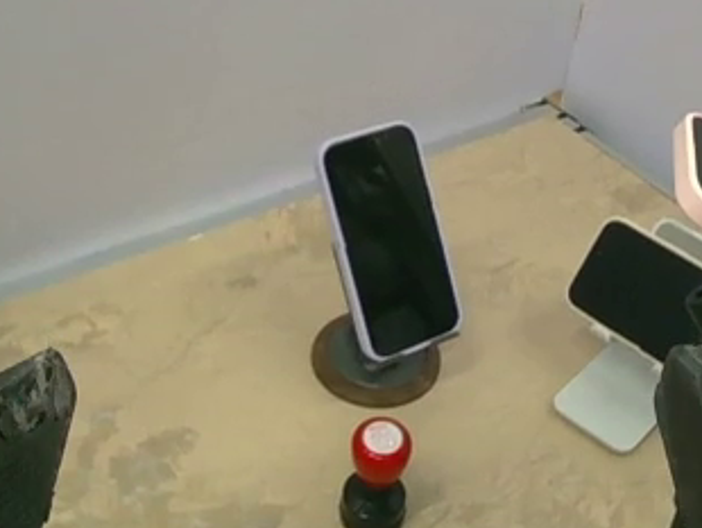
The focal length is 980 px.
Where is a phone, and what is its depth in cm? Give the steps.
Position in the image: (390, 252)
Edge pixels: (360, 132), (415, 349)
Size in pixels = sqrt((415 - 360)^2 + (349 - 132)^2) = 224 px
True size ≈ 14.9 cm
Depth = focal length * true size / size in pixels = 980 * 14.9 / 224 = 65.2 cm
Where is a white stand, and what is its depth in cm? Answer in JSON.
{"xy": [603, 402], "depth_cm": 70.0}
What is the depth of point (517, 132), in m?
0.99
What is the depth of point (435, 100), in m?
0.94
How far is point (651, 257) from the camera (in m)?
0.67
